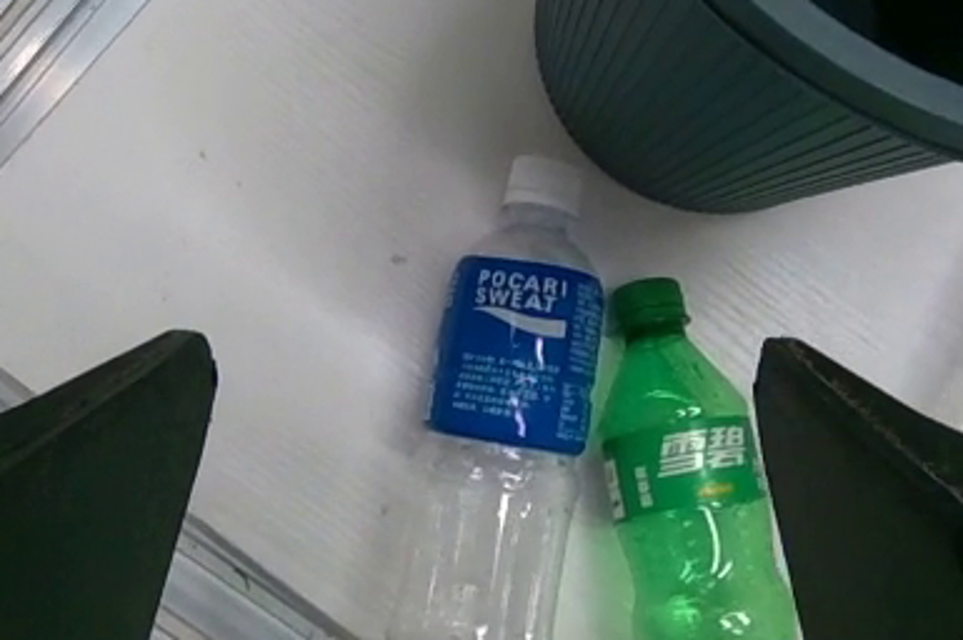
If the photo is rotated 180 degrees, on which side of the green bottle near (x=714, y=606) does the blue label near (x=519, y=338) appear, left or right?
right
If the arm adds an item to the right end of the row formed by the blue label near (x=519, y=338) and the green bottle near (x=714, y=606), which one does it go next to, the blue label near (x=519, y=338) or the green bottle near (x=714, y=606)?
the green bottle
